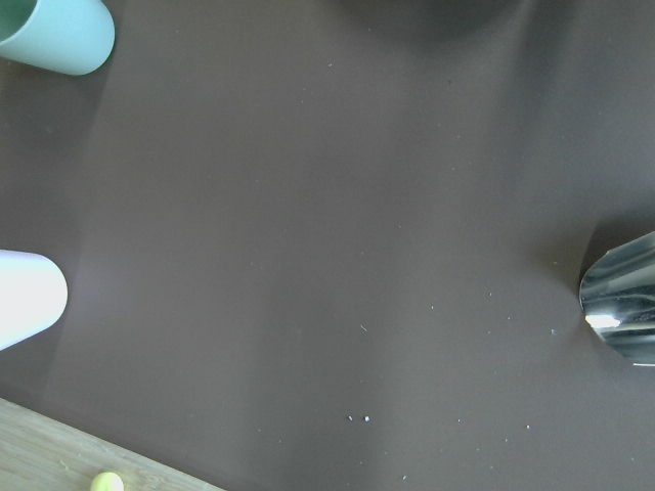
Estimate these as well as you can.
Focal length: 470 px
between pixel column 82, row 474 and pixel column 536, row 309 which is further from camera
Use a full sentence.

For pixel column 82, row 474 versus pixel column 536, row 309, the deeper object is pixel column 82, row 474.

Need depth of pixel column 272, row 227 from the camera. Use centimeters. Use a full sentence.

The range from the camera to pixel column 272, row 227 is 32.1 centimetres.

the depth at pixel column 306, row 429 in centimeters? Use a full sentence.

Along the camera's viewing axis, pixel column 306, row 429 is 32.3 centimetres out.

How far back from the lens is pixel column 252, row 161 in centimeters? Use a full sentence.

From where the picture was taken, pixel column 252, row 161 is about 32.2 centimetres away.

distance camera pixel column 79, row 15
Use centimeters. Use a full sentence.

The distance from the camera to pixel column 79, row 15 is 28.5 centimetres.

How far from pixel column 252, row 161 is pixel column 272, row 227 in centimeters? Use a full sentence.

The distance separating pixel column 272, row 227 and pixel column 252, row 161 is roughly 4.7 centimetres.

